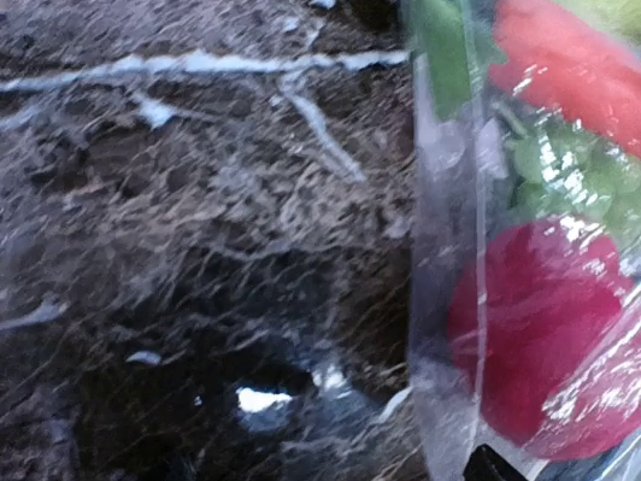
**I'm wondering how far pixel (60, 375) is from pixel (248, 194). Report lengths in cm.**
Somewhere around 7 cm.

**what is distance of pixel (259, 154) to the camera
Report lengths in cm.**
About 11 cm.

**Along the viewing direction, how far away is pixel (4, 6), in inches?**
It's roughly 3 in from the lens.

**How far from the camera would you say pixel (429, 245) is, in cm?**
It's 14 cm away.

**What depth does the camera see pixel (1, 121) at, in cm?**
8 cm.

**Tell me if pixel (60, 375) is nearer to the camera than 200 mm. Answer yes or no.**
Yes

